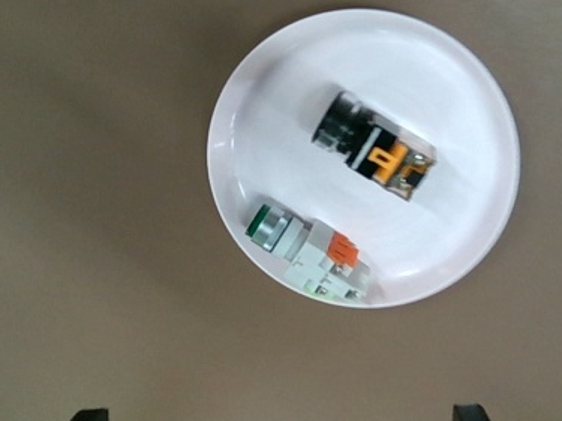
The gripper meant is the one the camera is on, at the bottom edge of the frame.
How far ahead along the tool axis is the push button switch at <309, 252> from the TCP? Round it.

around 8 in

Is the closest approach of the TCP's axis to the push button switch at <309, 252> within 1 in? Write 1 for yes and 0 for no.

1

